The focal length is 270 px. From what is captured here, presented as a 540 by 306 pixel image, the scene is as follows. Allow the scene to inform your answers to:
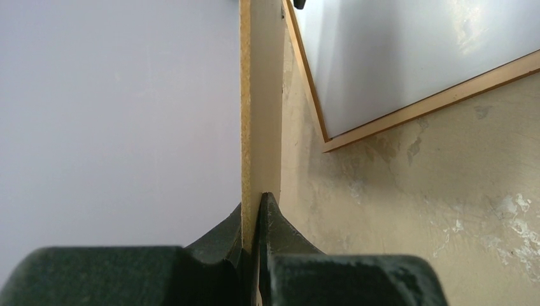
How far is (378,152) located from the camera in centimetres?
43.3

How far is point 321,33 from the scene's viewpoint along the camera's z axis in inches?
19.76

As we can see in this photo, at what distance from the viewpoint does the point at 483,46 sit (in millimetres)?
310

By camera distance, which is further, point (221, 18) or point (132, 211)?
point (221, 18)

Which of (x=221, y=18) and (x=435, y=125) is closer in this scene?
(x=435, y=125)

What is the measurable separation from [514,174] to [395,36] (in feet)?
0.76

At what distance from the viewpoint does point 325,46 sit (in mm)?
498

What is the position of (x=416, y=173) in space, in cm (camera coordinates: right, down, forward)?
(20.3, 2.5, 38.7)

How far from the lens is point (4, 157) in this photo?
48.7 cm

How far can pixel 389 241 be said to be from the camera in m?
0.43

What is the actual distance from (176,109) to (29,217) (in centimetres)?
35.1

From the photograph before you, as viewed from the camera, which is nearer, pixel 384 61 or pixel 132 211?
pixel 384 61

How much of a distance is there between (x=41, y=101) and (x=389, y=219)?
25.86 inches

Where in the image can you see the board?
[261,115]

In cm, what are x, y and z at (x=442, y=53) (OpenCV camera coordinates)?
(21.4, -13.0, 34.5)

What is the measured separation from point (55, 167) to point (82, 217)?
0.369 feet

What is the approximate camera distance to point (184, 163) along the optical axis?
2.217 ft

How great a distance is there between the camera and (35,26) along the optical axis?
0.50m
